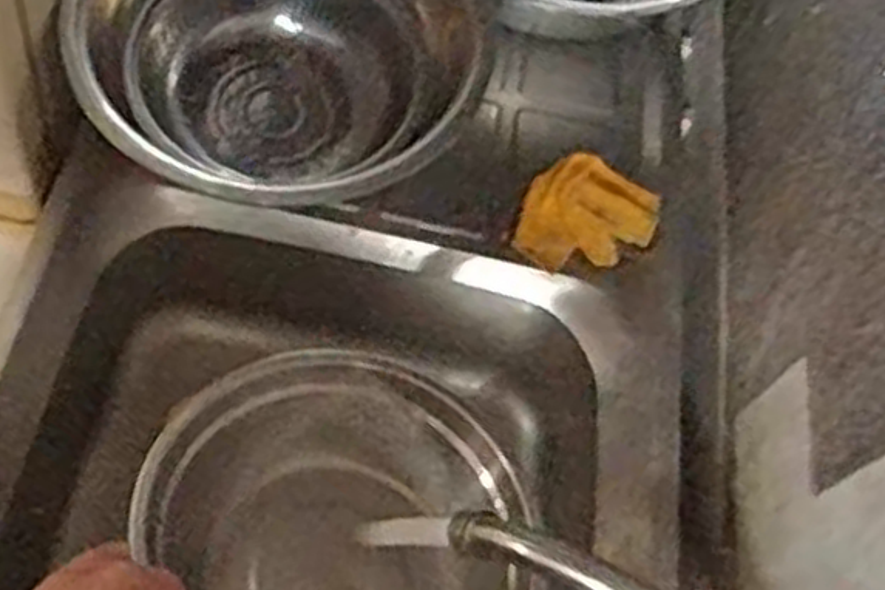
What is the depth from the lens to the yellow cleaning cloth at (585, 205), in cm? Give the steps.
Opposite edges: (516, 220), (660, 219)
Physical size parallel to the image plane ≈ 11.6 cm
Size in the image = √((660 - 516)² + (220 - 219)²) = 144 px
Focal length ≈ 1030 px
Distance from the camera = focal length · physical size / size in the image = 1030 · 11.6 / 144 = 83.0 cm
